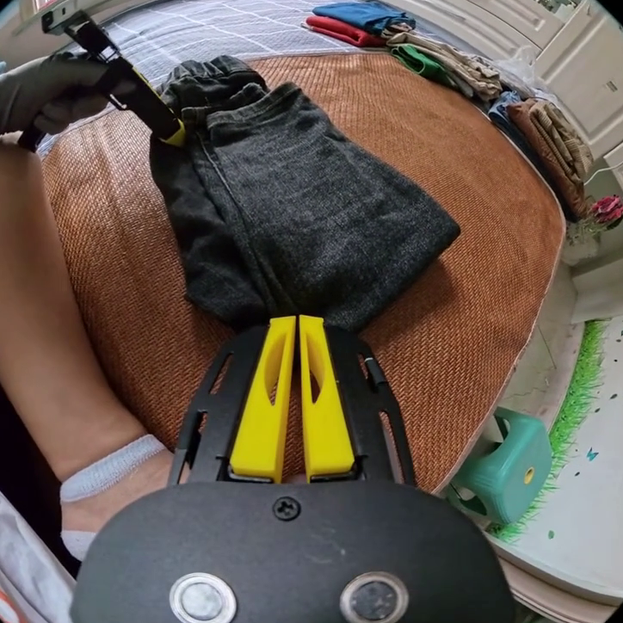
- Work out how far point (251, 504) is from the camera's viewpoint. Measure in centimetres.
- 4.2 centimetres
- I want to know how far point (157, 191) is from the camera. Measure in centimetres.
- 20.4 centimetres
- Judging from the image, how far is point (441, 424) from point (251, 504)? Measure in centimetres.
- 21.5 centimetres
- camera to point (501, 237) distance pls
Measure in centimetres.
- 28.8 centimetres
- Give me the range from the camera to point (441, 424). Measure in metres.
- 0.195 metres
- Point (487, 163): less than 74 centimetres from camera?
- Yes
